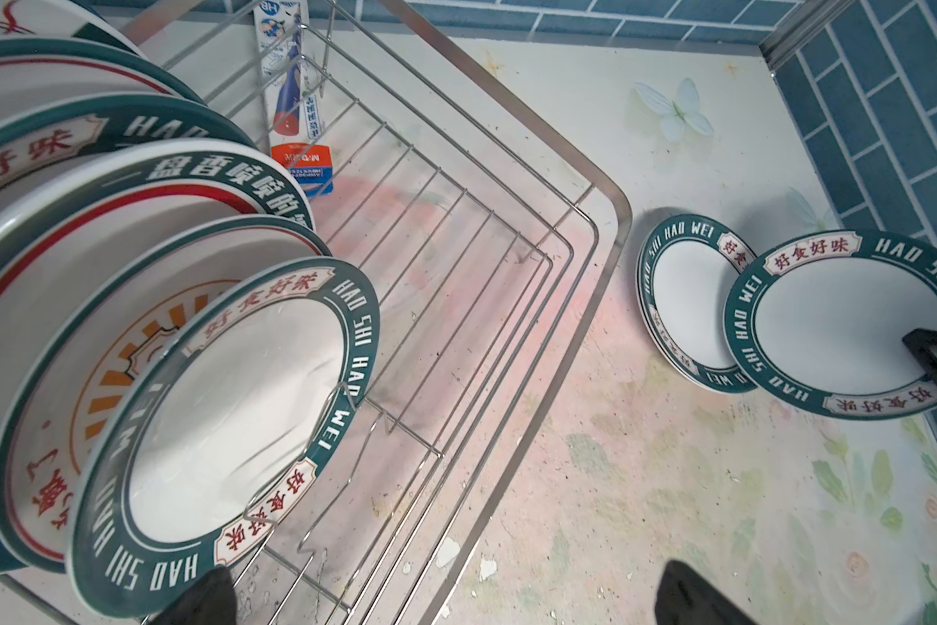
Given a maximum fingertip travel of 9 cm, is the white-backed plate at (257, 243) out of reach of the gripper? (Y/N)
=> Y
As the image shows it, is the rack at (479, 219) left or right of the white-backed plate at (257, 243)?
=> right
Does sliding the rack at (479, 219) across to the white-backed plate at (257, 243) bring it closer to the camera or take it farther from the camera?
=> closer
